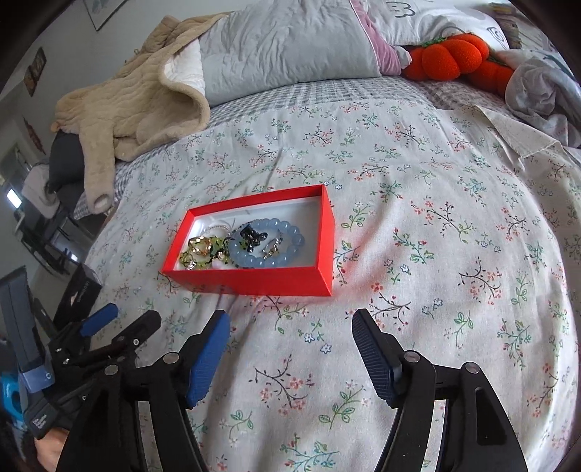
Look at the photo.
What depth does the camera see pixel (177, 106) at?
58.3 cm.
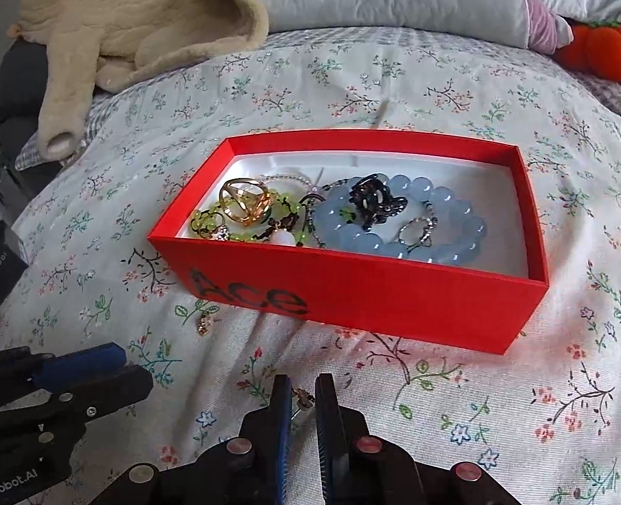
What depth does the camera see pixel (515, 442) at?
9.8 cm.
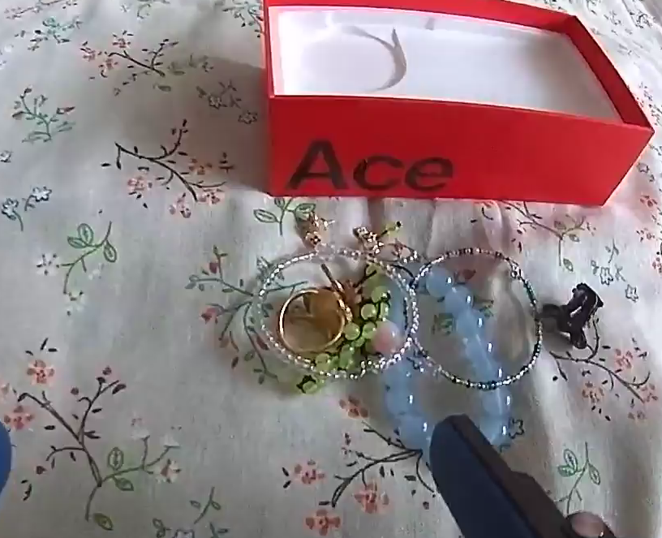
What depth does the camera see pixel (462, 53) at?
23.0 cm.
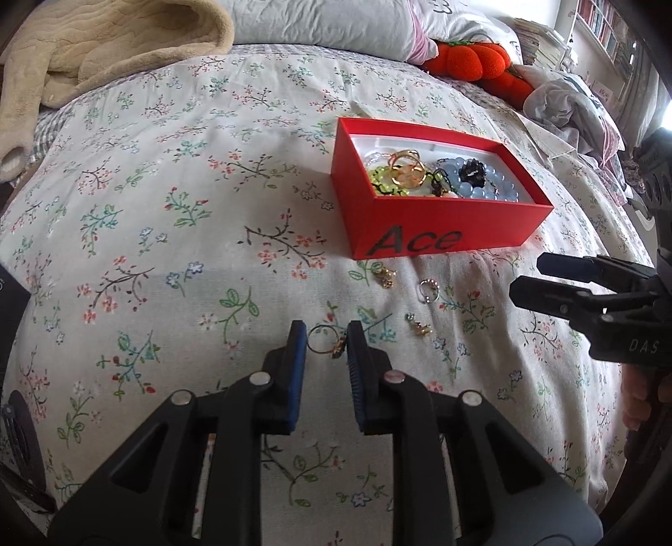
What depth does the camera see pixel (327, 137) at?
23.5 cm.
